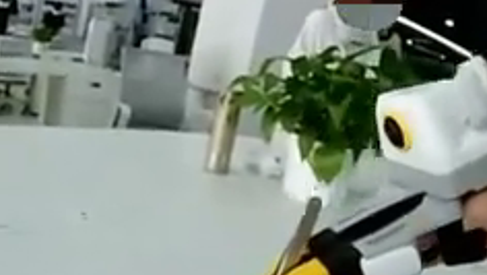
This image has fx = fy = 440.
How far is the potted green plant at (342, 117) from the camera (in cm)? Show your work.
Actual size ≈ 21.6 cm
Endpoints: (307, 56), (366, 158)
Size in pixels = sqrt((366 - 307)^2 + (158 - 56)^2) = 118 px
Distance = focal length * actual size / size in pixels = 440 * 21.6 / 118 = 80.5 cm
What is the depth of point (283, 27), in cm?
305.3
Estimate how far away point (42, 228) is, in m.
0.514
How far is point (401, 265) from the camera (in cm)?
23.0
